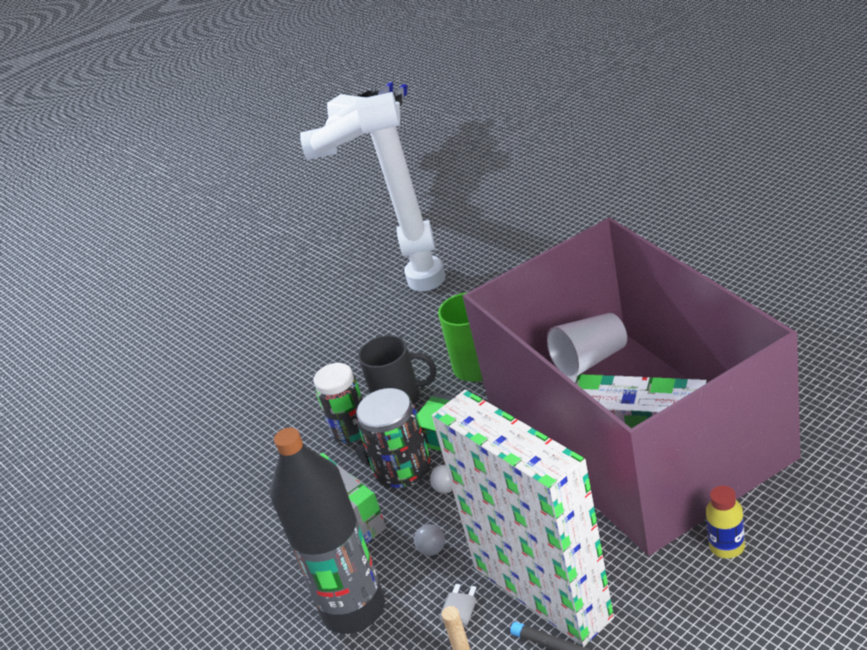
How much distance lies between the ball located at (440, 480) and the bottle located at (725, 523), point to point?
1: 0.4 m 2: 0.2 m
1
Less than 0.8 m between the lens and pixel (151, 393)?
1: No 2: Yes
1
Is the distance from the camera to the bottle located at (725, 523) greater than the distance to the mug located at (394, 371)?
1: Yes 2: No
2
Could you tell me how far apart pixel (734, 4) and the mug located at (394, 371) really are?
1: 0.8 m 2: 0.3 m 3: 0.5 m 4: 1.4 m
4
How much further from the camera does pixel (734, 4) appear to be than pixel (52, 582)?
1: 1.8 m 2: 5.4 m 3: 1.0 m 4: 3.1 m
3
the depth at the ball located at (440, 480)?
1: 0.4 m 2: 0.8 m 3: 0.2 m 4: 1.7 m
4
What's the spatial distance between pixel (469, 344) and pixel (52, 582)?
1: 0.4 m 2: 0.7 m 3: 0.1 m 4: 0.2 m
2
